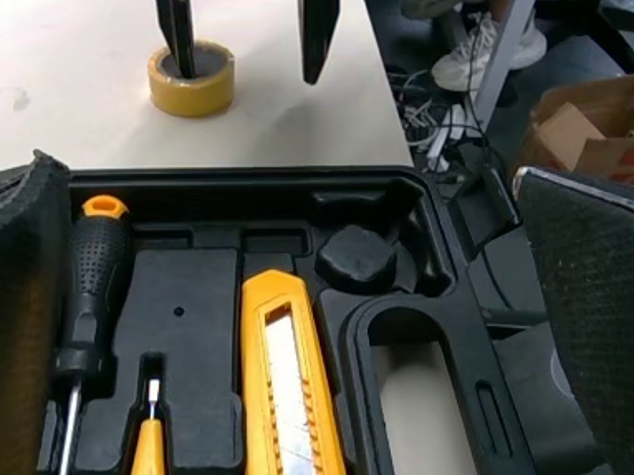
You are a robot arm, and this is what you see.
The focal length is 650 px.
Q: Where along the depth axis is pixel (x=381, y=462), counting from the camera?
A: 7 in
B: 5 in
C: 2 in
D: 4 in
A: A
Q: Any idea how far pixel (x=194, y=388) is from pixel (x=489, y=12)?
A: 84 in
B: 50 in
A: B
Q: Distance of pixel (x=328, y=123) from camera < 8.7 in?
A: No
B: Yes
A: A
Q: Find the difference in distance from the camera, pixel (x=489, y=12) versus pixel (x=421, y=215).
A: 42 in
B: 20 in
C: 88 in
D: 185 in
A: A
